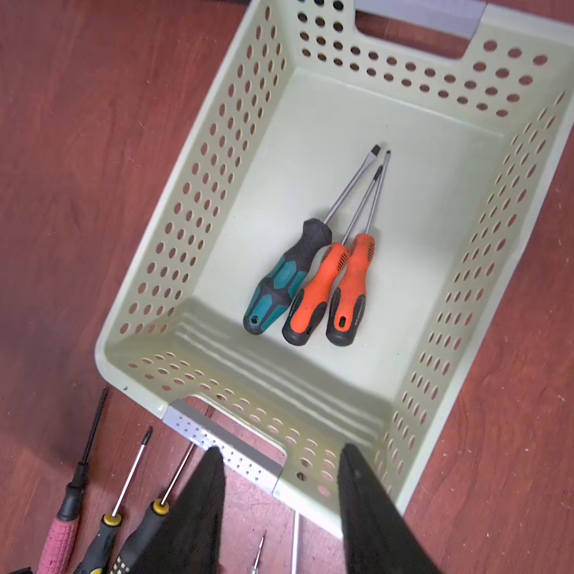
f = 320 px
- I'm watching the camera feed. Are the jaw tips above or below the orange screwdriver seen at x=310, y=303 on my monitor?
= below
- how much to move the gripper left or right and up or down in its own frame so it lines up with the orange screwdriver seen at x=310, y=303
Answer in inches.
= right 0.6 and down 1.5
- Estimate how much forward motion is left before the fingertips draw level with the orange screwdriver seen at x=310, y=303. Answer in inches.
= 6.1
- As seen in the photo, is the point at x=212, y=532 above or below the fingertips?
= below
